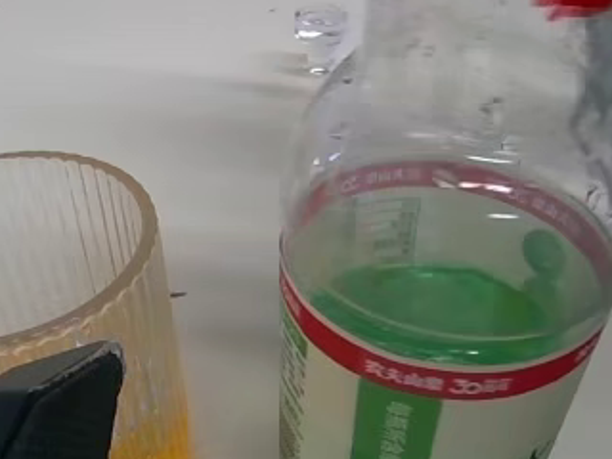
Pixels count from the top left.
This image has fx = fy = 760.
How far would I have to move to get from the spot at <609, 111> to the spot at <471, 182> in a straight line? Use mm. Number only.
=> 25
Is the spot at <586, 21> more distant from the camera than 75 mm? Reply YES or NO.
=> YES
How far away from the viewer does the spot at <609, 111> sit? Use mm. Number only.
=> 120
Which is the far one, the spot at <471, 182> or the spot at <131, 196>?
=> spot at <131, 196>
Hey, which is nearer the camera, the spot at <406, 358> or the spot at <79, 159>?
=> spot at <406, 358>
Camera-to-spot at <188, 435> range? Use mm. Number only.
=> 208
